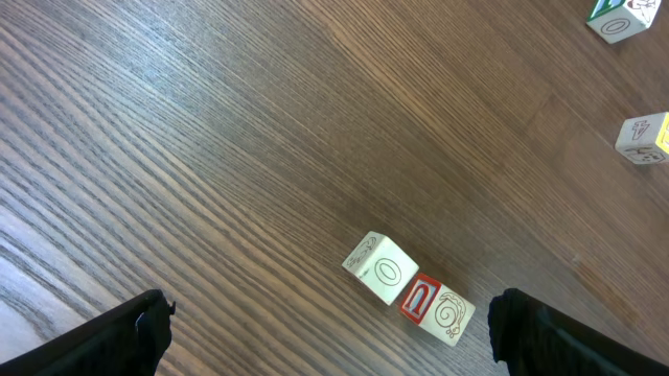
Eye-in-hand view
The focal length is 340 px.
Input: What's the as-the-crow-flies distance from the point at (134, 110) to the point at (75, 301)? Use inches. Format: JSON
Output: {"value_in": 4.4}
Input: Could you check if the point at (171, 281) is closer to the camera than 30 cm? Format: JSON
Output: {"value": true}
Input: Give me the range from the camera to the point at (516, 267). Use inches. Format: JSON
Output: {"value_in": 10.2}
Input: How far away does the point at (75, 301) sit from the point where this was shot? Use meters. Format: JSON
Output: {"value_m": 0.185}
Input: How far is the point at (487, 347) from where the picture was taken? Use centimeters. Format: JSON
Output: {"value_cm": 25.2}
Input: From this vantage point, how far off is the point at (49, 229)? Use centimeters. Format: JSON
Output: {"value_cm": 18.2}
